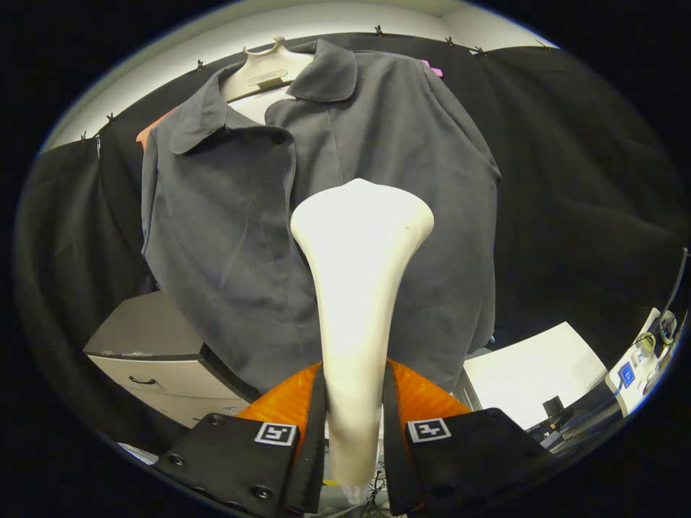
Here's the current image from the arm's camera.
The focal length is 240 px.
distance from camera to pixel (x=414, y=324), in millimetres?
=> approximately 298 mm
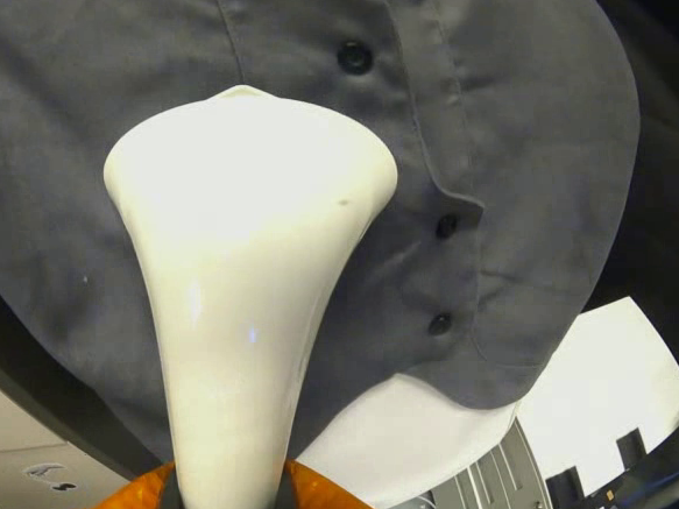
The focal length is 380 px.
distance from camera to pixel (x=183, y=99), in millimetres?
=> approximately 130 mm
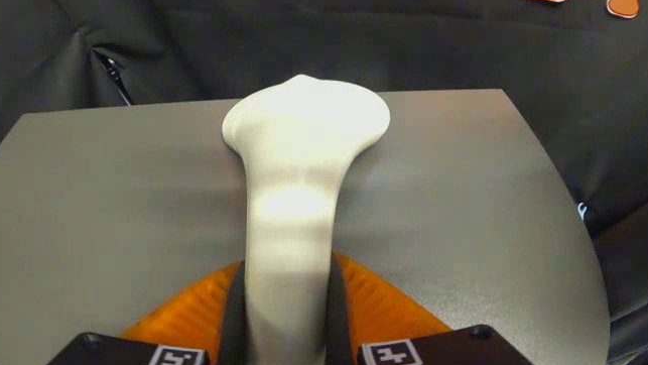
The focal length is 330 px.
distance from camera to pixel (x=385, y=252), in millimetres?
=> approximately 174 mm
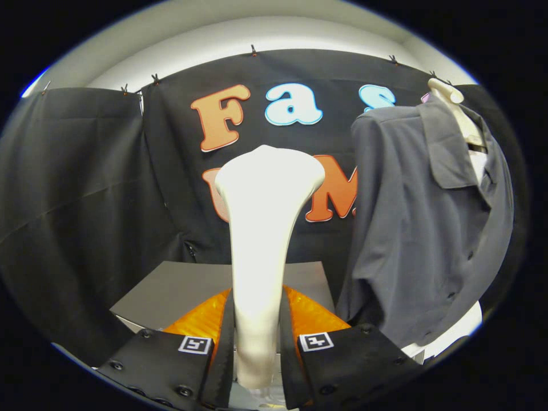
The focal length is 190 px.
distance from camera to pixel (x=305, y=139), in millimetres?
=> approximately 785 mm
